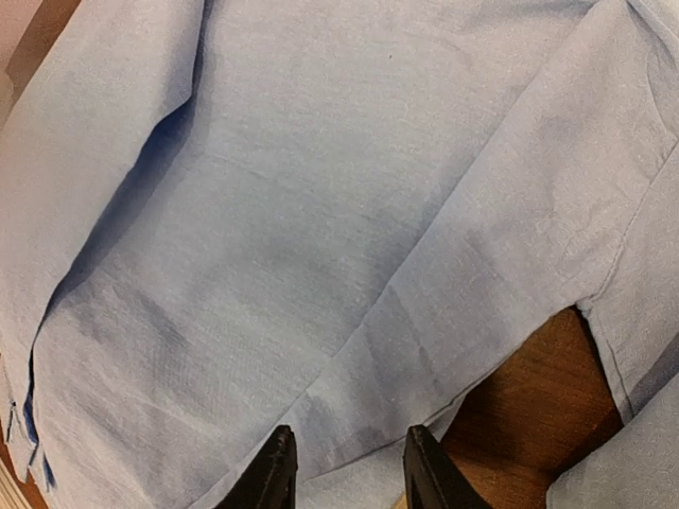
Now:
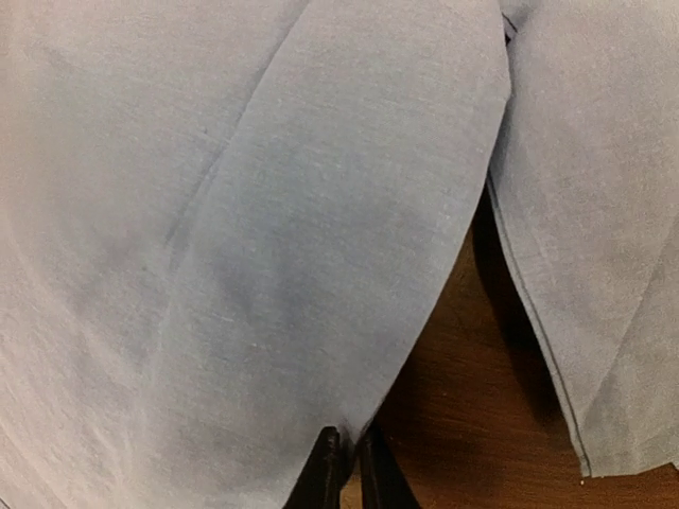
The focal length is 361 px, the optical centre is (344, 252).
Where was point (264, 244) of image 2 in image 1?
out of view
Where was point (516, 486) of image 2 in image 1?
out of view
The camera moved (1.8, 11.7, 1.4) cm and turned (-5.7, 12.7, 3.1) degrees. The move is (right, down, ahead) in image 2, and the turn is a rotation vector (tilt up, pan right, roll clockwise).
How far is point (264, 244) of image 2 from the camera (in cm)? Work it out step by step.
In image 1: out of view, so can't triangulate
Estimated depth ≈ 10.4 cm
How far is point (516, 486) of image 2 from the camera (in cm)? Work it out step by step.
In image 1: out of view, so can't triangulate
Estimated depth ≈ 10.0 cm
